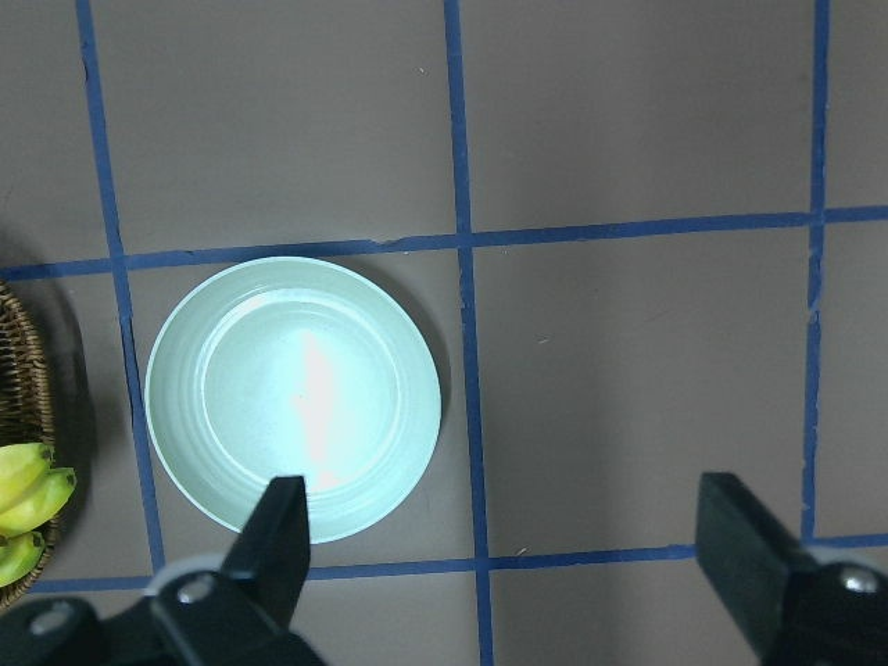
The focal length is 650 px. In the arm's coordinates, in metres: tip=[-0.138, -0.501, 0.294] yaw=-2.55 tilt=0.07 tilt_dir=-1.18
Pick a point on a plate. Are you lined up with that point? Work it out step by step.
Plate: pixel (287, 368)
Going straight down, the gripper lands at: (475, 330)
Gap right in the image ≈ -0.131 m
Gap up in the image ≈ -0.024 m
Image right, in the arm's axes = (cos(yaw), sin(yaw)) = (cos(-2.55), sin(-2.55)) = (-0.830, -0.558)
Image up, in the arm's axes = (-sin(yaw), cos(yaw)) = (0.558, -0.830)
Move = gap right × image right + gap up × image up = -0.131 × (-0.830, -0.558) + (-0.024) × (0.558, -0.830) = (0.095, 0.093) m
New position = tip + move = (-0.138, -0.501) + (0.095, 0.093) = (-0.043, -0.408) m
Length of the move = √(0.095² + 0.093²) = 0.133 m
Lined up (within 0.02 m)? 0.133 ≥ 0.02, so no
